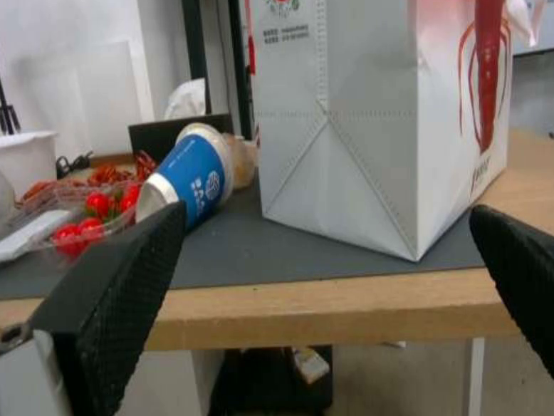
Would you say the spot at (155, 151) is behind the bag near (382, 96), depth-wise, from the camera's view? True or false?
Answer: True.
